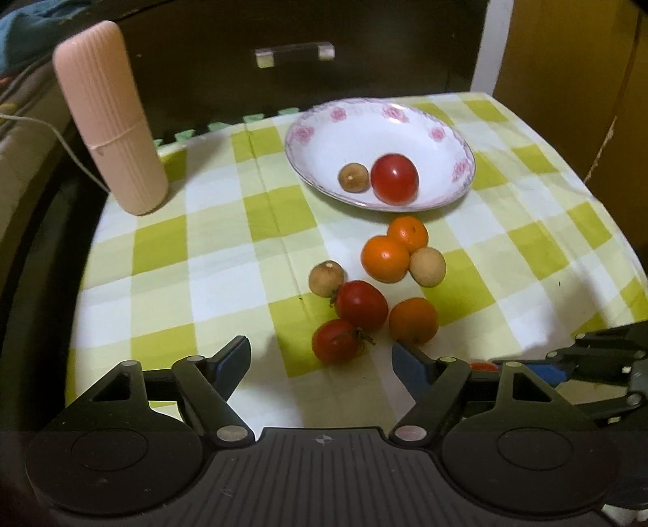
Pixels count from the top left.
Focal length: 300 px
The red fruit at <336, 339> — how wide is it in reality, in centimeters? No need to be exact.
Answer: 3 centimeters
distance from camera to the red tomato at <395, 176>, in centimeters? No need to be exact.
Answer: 22 centimeters
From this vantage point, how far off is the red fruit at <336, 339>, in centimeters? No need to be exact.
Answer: 17 centimeters
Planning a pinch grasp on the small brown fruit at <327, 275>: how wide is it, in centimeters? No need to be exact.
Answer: 2 centimeters
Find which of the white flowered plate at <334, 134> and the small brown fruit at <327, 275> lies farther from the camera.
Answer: the white flowered plate
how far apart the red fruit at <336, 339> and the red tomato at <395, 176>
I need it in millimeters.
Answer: 134 millimeters
